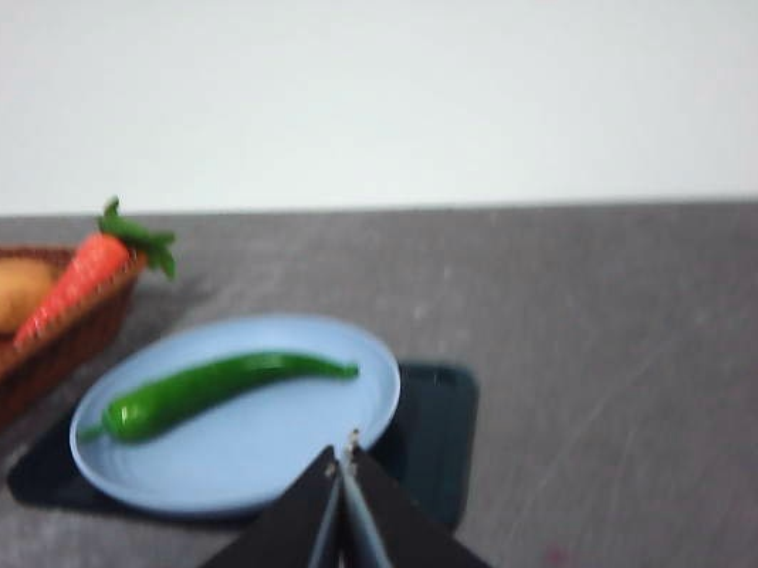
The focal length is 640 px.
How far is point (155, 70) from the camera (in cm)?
73.4
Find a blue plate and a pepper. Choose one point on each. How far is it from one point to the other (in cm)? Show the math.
Blue plate: pixel (232, 457), depth ≈ 37.8 cm
Pepper: pixel (139, 415), depth ≈ 38.4 cm
Offset across the image ≈ 6.1 cm
Depth offset = 38.4 - 37.8 = 0.6 cm
Total distance = √(offset across the image² + depth offset²) = √(6.1² + 0.6²) = 6.1 cm
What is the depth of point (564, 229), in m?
0.650
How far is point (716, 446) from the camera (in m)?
0.356
